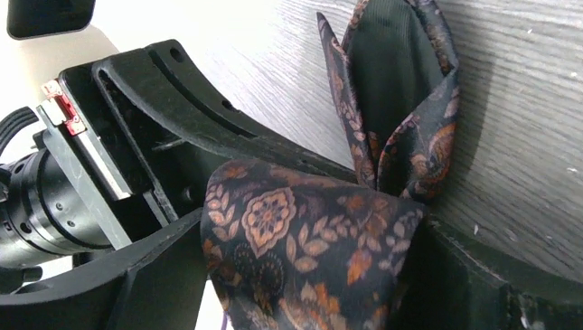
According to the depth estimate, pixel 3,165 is 8 in from the camera.
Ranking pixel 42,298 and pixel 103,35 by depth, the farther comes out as pixel 103,35.
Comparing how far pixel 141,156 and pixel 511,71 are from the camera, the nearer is pixel 511,71.
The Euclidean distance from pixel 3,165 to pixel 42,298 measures 6 in.
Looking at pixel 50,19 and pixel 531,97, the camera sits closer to pixel 531,97.
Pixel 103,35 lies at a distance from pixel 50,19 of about 1 in.
